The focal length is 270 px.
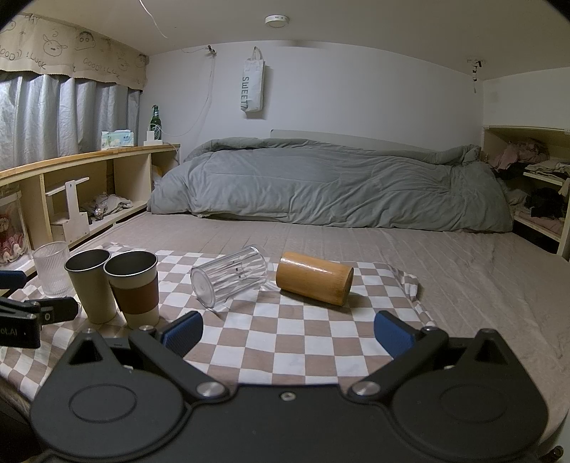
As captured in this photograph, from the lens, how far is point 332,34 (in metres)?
1.07

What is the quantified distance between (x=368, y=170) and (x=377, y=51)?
772mm

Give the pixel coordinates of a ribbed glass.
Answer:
(52, 267)

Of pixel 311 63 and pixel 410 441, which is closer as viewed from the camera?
pixel 410 441

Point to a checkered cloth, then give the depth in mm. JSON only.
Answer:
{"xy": [285, 331], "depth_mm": 371}

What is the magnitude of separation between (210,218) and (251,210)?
0.19 meters

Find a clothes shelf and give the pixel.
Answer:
[534,178]

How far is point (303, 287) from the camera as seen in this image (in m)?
0.43

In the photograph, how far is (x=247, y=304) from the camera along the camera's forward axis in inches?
16.89

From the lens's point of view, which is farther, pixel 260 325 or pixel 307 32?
pixel 307 32

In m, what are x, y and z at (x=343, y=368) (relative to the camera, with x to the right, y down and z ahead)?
(0.065, 0.153, 0.305)

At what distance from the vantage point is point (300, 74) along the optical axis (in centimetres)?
126.5

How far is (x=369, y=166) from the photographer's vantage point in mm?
1249

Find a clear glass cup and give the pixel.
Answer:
(230, 276)

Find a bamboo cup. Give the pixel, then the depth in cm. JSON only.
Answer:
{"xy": [314, 278], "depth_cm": 42.3}

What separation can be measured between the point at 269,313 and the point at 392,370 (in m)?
0.36

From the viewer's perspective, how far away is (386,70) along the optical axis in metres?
1.22

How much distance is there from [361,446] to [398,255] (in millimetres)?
874

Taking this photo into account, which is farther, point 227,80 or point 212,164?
point 227,80

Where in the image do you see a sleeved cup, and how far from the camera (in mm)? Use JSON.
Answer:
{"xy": [134, 287], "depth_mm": 302}

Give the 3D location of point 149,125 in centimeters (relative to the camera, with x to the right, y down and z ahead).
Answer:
(-86.2, -73.8, 132.4)

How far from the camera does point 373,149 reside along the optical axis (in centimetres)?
137.0

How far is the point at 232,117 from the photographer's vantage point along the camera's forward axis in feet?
4.48
